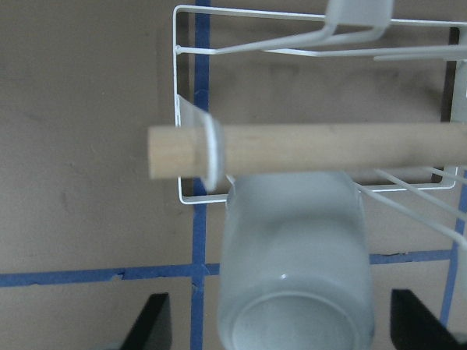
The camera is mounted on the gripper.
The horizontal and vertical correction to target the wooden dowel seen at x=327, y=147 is 1 centimeter right and 7 centimeters up.
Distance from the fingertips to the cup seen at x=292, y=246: 4 centimeters.
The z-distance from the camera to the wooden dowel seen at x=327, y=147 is 9 centimeters.
